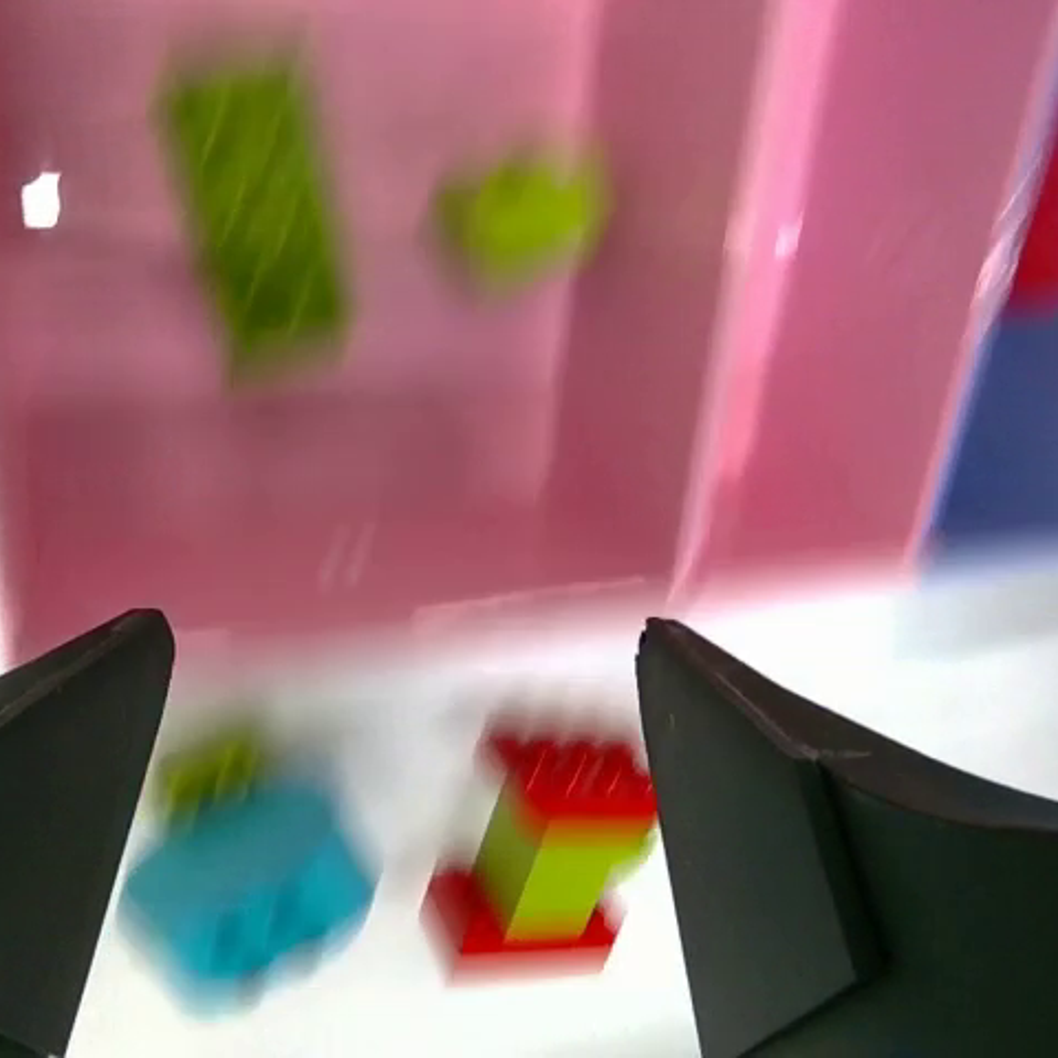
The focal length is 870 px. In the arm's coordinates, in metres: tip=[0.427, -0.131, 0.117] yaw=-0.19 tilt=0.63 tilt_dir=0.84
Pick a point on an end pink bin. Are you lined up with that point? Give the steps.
End pink bin: at (400, 494)
Spot straight below the gripper: (282, 483)
Gap right in the picture ~ 0.033 m
Gap up in the picture ~ -0.007 m
Picture right, in the arm's axes = (cos(yaw), sin(yaw)) = (cos(-0.19), sin(-0.19)) = (0.982, -0.189)
Picture up, in the arm's axes = (-sin(yaw), cos(yaw)) = (0.189, 0.982)
Move = gap right * picture right + gap up * picture up = 0.033 * (0.982, -0.189) + (-0.007) * (0.189, 0.982) = (0.031, -0.013) m
Goal = tip + move = (0.427, -0.131) + (0.031, -0.013) = (0.458, -0.144) m
Length of the move = sqrt(0.031**2 + (-0.013)**2) = 0.034 m
Lined up (within 0.02 m)? 0.034 >= 0.02, so no
